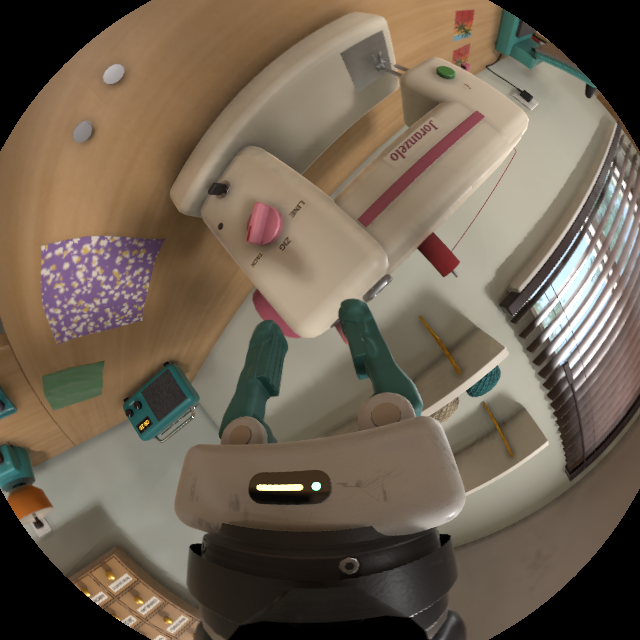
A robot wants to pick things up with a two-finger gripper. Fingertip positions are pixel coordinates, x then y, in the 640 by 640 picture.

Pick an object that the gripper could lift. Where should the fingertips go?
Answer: [[65, 128], [99, 134]]

